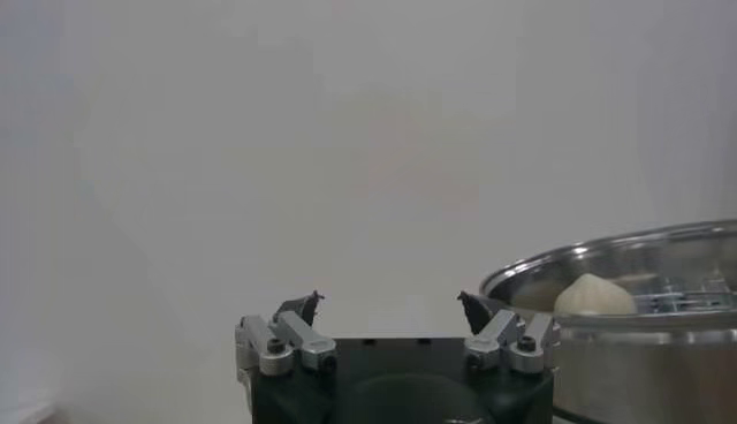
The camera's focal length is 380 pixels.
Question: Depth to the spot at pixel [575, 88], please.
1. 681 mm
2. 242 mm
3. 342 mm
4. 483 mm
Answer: 1.

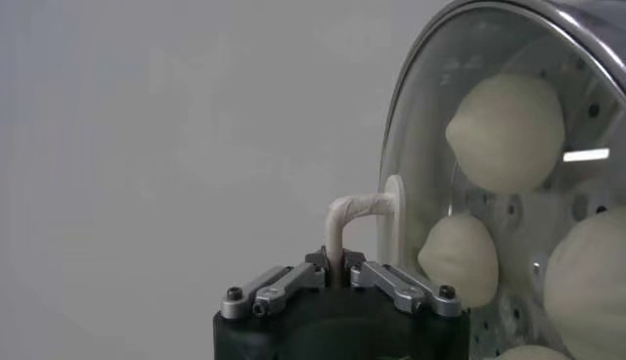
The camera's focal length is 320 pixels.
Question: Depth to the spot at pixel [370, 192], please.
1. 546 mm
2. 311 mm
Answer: 1.

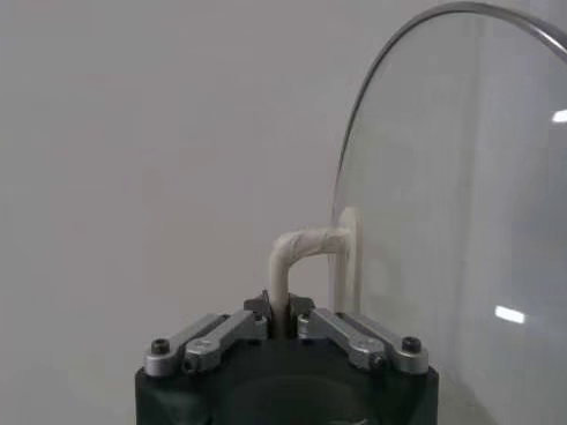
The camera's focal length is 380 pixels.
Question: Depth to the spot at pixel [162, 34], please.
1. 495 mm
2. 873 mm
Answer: 1.

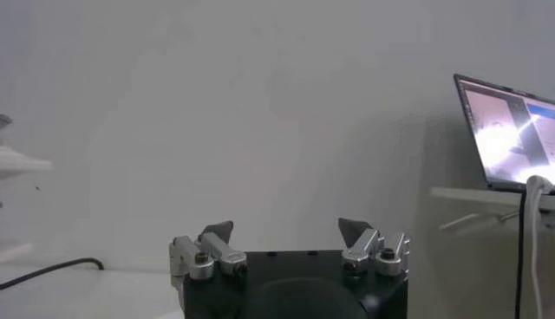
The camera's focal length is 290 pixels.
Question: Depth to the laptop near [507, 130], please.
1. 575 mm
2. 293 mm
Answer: 1.

